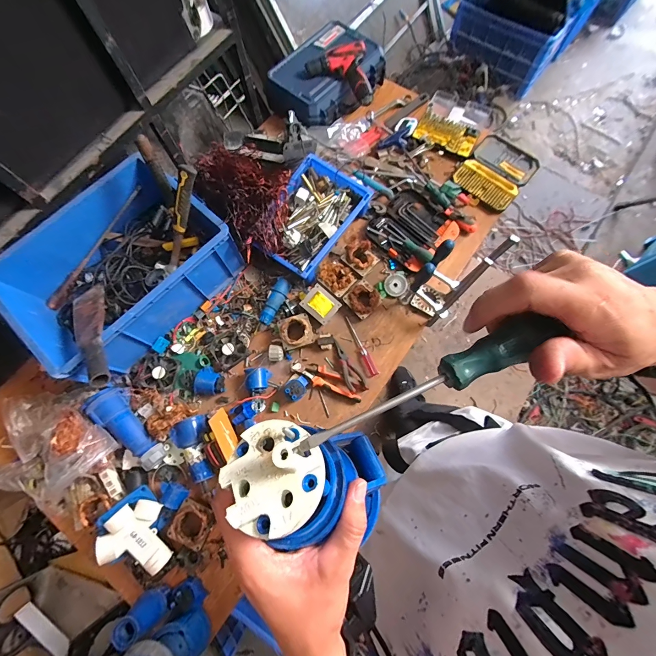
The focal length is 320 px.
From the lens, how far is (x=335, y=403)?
825mm

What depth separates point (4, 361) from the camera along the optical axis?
1.564 m

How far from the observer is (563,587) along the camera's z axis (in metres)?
0.214

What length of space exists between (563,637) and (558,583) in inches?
1.35

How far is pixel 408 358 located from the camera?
5.296 feet

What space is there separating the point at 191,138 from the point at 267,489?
1.486 metres

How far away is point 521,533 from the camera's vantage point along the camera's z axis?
0.265 metres

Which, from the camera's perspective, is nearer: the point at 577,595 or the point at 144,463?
the point at 577,595

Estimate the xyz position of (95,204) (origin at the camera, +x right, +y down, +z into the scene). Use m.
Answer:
(-0.610, -0.324, 0.854)

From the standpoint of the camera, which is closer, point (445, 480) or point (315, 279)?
point (445, 480)

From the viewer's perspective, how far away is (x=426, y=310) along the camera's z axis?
885 millimetres

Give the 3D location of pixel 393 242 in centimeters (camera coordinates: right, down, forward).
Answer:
(18.8, -24.7, 93.5)

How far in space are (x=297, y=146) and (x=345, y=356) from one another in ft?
1.932

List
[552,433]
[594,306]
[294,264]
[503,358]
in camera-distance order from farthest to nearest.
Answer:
[294,264] → [552,433] → [503,358] → [594,306]

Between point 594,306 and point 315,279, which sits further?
point 315,279

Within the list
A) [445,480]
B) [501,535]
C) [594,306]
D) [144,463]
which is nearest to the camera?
[594,306]

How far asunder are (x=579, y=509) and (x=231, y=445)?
665 millimetres

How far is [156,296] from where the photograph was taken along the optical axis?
2.352ft

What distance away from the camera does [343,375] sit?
0.824 meters

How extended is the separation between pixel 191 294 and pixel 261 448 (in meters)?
0.752

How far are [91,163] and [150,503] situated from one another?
862mm

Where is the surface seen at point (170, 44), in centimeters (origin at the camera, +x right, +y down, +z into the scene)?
(-42.6, -76.5, 87.7)

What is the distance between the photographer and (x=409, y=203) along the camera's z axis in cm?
98.1
